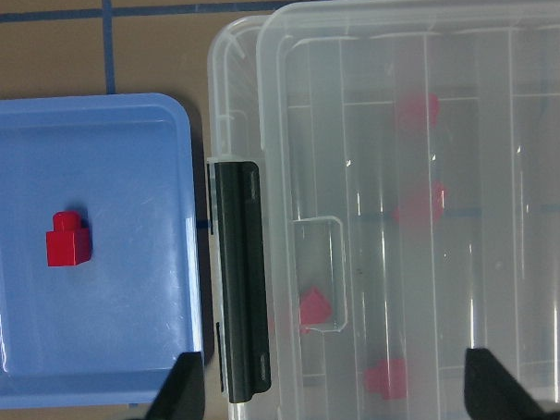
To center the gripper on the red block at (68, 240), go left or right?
left
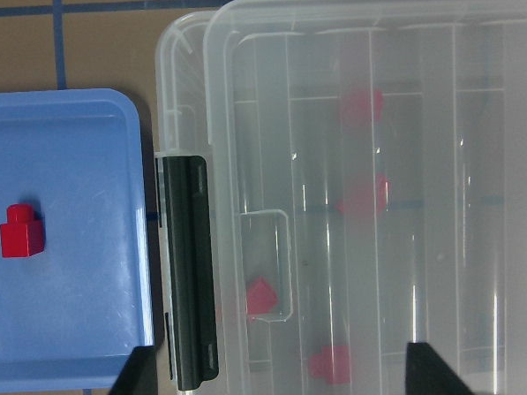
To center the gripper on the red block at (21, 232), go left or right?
left
